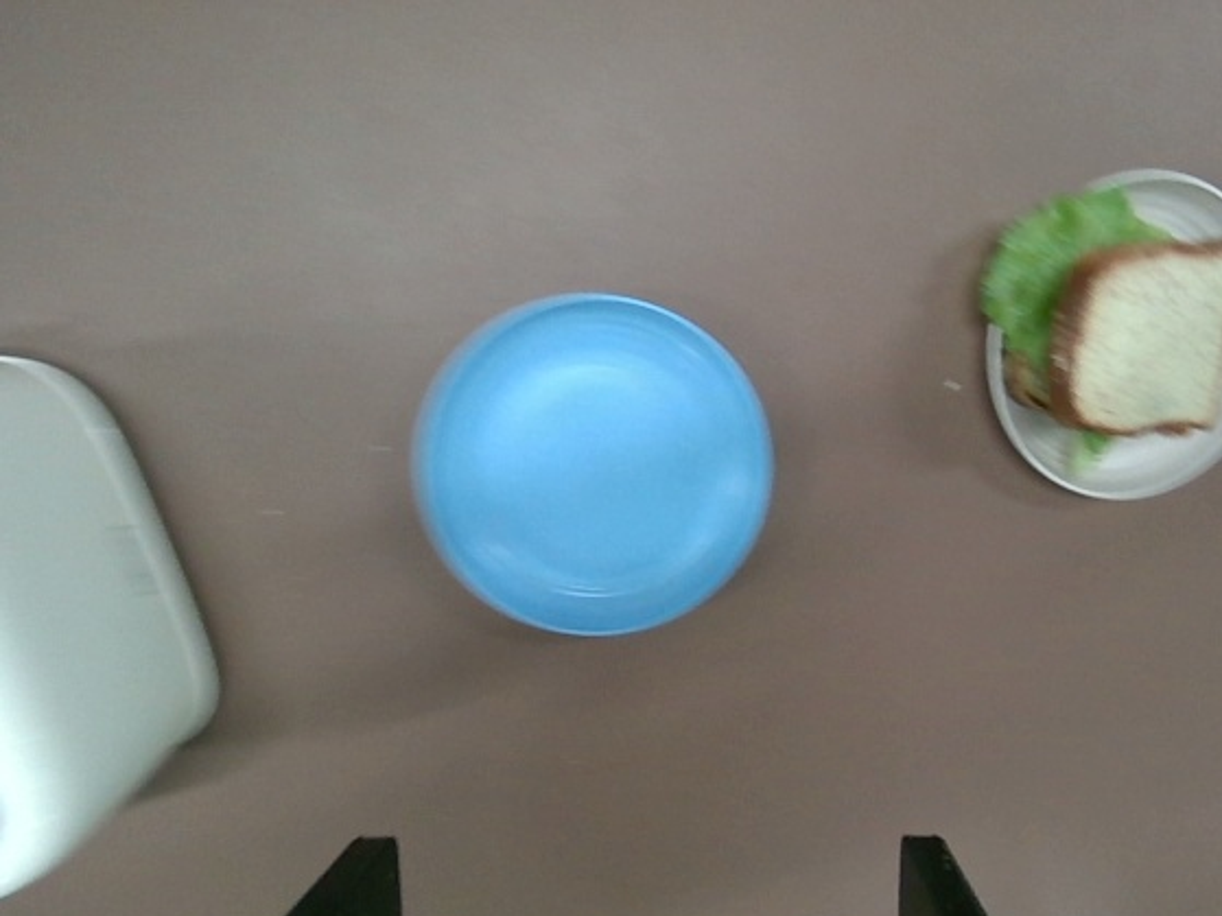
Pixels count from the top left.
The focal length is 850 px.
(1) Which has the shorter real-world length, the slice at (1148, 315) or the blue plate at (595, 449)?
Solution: the slice
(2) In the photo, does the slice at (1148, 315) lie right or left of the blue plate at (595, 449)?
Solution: right
